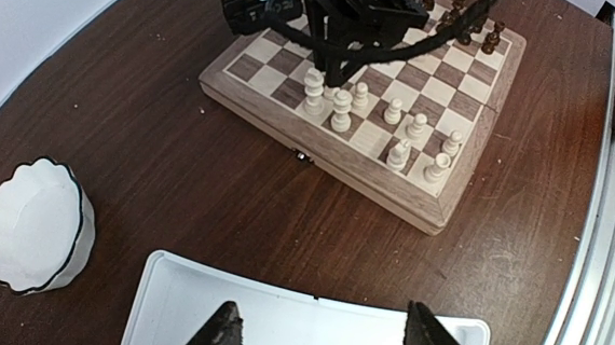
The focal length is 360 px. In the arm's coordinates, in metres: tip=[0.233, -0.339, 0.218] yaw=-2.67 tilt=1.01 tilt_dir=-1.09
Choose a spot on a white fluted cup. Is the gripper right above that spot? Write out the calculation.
White fluted cup: pixel (36, 224)
Where the gripper would land: (326, 337)
Error right in the image: about -0.307 m
Error up in the image: about 0.070 m
Image right, in the arm's axes = (cos(yaw), sin(yaw)) = (cos(-2.67), sin(-2.67)) = (-0.891, -0.454)
Image up, in the arm's axes = (-sin(yaw), cos(yaw)) = (0.454, -0.891)
Move = error right * image right + error up * image up = -0.307 * (-0.891, -0.454) + 0.070 * (0.454, -0.891) = (0.305, 0.077) m
Target = tip + move = (0.233, -0.339) + (0.305, 0.077) = (0.538, -0.262) m
Length of the move = sqrt(0.305^2 + 0.077^2) = 0.315 m
Lined up (within 0.02 m)? 0.315 >= 0.02, so no
